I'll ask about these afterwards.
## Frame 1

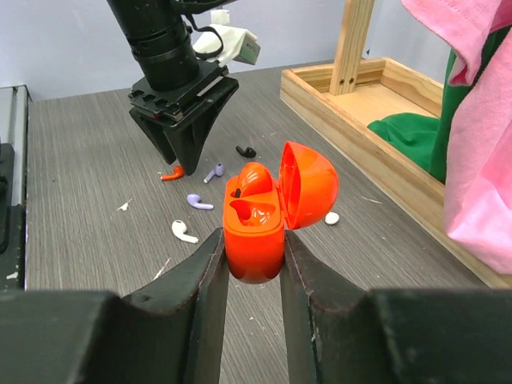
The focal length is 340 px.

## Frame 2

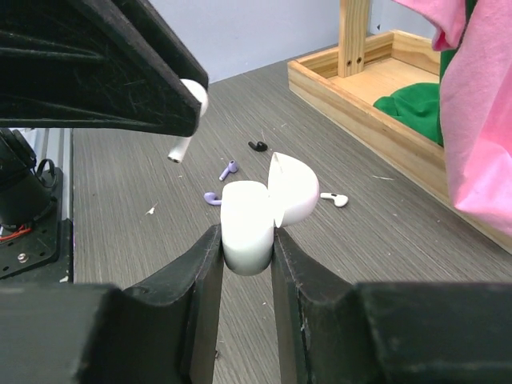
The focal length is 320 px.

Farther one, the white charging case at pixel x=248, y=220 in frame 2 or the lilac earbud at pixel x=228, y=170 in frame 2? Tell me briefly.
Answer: The lilac earbud is deeper.
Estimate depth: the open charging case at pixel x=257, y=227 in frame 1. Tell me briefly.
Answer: It's about 0.107m away.
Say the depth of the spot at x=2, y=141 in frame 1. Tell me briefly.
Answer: Depth: 0.465m.
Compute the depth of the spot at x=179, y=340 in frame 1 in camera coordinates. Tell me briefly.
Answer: It's about 0.061m away.
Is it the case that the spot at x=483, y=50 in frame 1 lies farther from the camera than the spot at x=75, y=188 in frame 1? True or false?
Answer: False.
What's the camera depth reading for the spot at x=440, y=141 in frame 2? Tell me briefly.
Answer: Roughly 0.328m.
